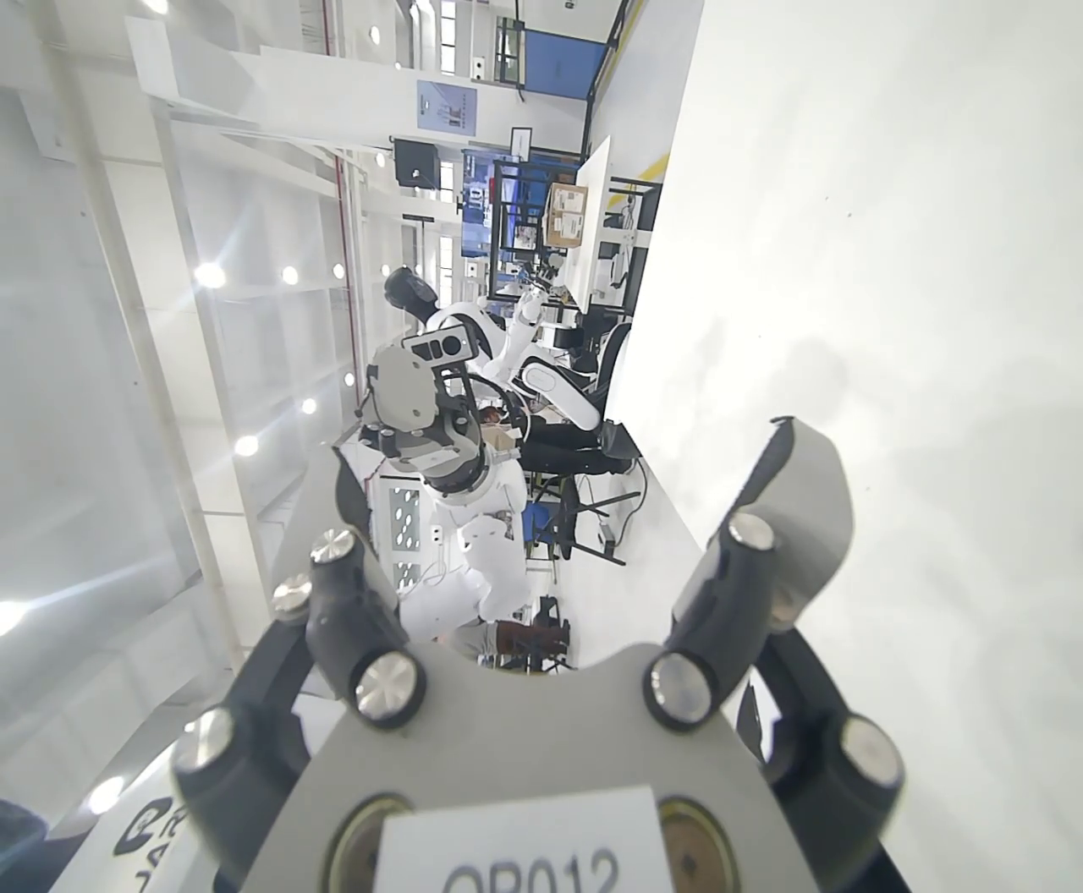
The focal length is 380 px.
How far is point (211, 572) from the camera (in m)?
4.717
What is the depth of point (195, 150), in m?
4.041
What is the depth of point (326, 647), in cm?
6.7
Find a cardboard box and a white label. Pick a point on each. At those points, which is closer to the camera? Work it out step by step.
Cardboard box: pixel (565, 205), depth ≈ 162.6 cm
White label: pixel (599, 841), depth ≈ 4.1 cm
Compare the depths: 4.1 < 162.6
Closer to the camera: white label
